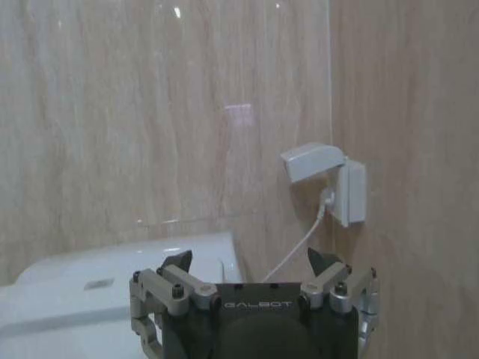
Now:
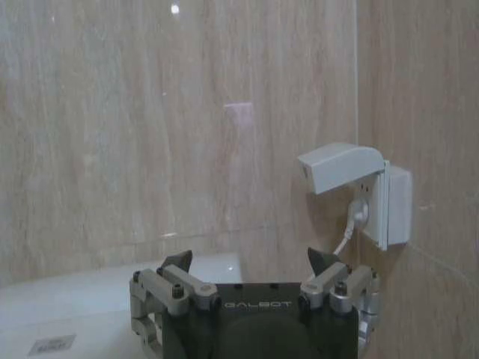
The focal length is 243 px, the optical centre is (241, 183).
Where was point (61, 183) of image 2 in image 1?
[88, 176]
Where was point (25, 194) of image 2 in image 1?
[60, 184]
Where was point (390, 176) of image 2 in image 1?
[349, 169]
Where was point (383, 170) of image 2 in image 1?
[343, 164]
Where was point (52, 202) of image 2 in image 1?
[81, 191]
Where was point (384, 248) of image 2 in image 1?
[345, 225]
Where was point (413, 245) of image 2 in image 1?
[368, 223]
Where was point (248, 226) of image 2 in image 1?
[241, 212]
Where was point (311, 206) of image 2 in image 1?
[293, 194]
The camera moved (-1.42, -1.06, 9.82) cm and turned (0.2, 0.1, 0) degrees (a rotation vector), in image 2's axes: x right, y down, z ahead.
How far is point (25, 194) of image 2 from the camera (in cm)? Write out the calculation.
Match in image 1: (60, 184)
Lens distortion: small
Without the rotation = (60, 184) rotated by (-0.2, -0.1, 0) degrees = (59, 185)
Parallax in x = 59 - 25 = 34 px
Pixels from centre = 59 - 241 = -182 px
Depth = (focal length * move right - pixels from centre * move ahead) / parallax = (243 * (-1.42) - (-182) * 9.82) / 34 = (-345.06 - (-1787.24)) / 34 = 1442.18 / 34 = 42.4 cm
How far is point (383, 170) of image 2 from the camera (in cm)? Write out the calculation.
Match in image 1: (343, 164)
Lens distortion: small, but non-square pixels can throw off triangulation
Depth ~ 33.9 cm
